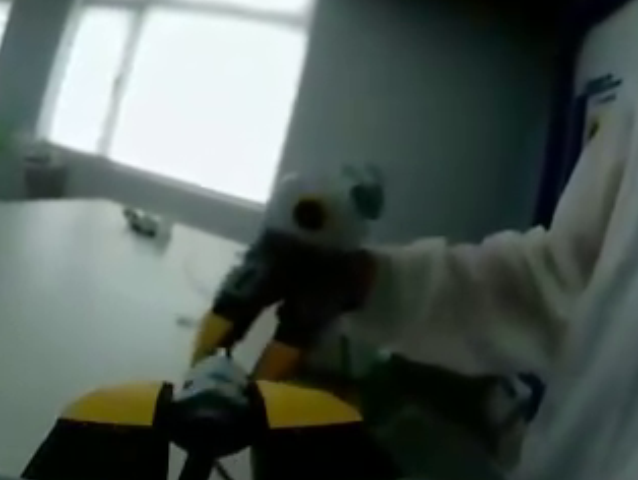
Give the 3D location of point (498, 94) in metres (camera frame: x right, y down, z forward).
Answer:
(1.127, -0.813, 2.343)

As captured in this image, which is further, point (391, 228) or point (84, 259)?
point (391, 228)

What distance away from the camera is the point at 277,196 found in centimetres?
31.9

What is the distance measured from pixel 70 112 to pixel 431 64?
236.5 cm

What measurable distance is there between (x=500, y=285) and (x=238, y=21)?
2479 mm

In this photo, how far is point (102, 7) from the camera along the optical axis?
7.678 feet

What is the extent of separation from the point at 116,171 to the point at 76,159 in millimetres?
328

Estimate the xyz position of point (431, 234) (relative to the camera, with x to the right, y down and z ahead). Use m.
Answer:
(0.662, -0.018, 2.462)

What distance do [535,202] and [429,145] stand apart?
75.8 centimetres

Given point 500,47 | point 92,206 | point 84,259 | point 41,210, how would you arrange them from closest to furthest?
point 84,259 < point 41,210 < point 92,206 < point 500,47

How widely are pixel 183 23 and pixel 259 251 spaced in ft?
8.40

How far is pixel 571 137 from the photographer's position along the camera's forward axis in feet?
6.78

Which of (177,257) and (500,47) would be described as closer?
(177,257)

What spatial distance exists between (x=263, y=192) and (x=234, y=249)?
2.273ft

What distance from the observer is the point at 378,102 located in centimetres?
237.3

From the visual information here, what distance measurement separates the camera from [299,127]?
240.7 centimetres

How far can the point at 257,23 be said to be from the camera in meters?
2.36

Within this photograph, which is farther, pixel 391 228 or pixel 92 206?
pixel 391 228

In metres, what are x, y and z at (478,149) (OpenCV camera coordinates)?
(0.961, -0.493, 2.387)

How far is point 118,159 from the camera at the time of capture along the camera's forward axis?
2.48m

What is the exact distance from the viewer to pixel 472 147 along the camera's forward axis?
7.830 feet

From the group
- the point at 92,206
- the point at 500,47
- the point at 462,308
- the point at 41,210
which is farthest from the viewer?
the point at 500,47

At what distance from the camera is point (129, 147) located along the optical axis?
2.48 metres
